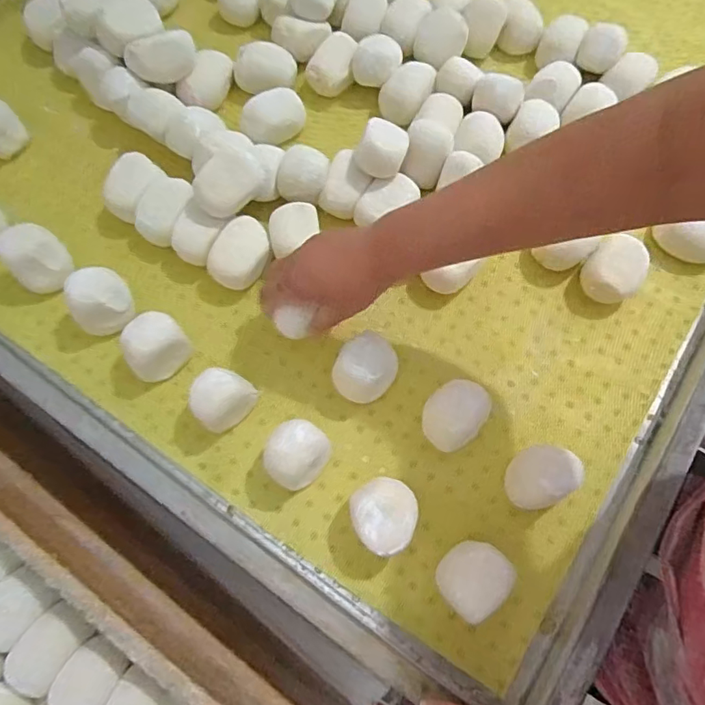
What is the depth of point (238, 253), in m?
0.50
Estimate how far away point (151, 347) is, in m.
0.46
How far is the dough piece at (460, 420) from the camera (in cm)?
46.4
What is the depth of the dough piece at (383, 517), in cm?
43.6
